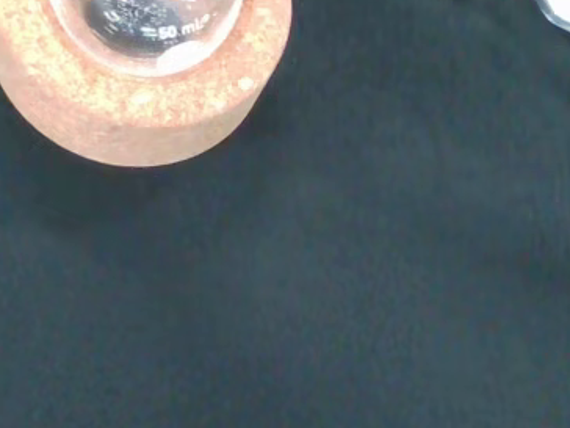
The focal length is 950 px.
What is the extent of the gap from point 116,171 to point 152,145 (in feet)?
0.058

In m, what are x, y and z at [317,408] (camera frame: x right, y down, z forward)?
(0.008, 0.052, 0.253)

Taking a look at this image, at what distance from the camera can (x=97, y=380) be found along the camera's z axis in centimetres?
23.9

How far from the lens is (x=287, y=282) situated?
26.2cm

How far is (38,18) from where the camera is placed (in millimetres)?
232

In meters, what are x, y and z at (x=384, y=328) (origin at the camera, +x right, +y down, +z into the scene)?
(0.027, 0.032, 0.266)

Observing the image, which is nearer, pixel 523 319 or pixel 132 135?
pixel 132 135

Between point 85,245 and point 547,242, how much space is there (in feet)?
0.447

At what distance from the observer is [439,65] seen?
0.298 metres

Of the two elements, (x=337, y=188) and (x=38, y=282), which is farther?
(x=337, y=188)

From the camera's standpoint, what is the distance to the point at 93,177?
0.837 ft

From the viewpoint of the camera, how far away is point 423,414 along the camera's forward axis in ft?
0.858

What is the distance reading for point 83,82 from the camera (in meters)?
0.232

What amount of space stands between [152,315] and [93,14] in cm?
7.8

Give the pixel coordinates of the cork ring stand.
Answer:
[140, 85]

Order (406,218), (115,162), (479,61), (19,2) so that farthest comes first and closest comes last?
1. (479,61)
2. (406,218)
3. (115,162)
4. (19,2)

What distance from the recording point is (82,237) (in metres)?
0.249
